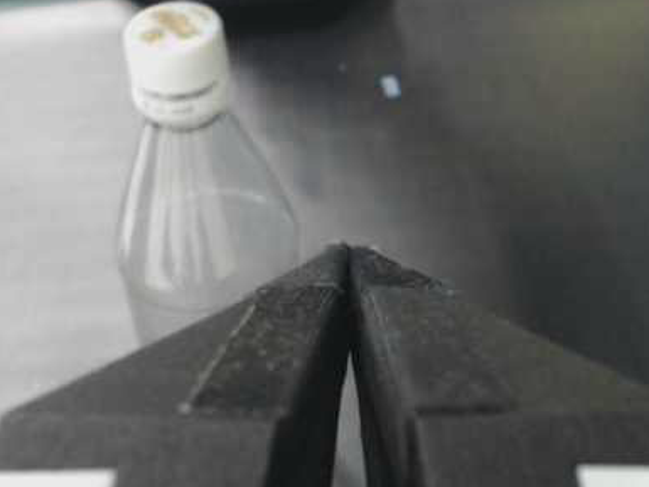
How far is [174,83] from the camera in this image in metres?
0.353

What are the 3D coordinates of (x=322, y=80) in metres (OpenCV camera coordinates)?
(-0.001, -0.105, 0.701)

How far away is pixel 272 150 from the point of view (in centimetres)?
64.6

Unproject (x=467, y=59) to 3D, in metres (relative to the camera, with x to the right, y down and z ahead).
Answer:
(0.092, -0.118, 0.701)

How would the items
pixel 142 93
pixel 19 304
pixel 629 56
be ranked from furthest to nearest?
pixel 629 56 → pixel 19 304 → pixel 142 93

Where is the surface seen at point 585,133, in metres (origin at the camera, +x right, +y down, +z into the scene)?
(0.150, -0.063, 0.628)

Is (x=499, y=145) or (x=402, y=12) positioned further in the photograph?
(x=402, y=12)

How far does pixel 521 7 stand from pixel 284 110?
19.1 centimetres

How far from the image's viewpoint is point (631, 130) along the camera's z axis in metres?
0.626

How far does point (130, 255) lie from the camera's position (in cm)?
40.7

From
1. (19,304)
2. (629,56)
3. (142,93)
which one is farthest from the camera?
(629,56)

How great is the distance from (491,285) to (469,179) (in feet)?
0.287

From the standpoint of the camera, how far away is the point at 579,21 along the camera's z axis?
2.379 feet

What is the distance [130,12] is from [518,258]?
38.3 cm

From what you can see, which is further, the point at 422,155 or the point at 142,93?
the point at 422,155

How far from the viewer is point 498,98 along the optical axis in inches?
26.14

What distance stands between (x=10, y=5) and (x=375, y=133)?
13.25 inches

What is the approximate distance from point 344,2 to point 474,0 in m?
0.091

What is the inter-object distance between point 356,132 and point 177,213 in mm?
283

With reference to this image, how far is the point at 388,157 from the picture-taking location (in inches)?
24.79

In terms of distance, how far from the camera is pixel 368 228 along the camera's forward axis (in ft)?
1.914

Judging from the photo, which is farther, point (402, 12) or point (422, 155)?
point (402, 12)

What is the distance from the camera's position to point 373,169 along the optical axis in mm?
623
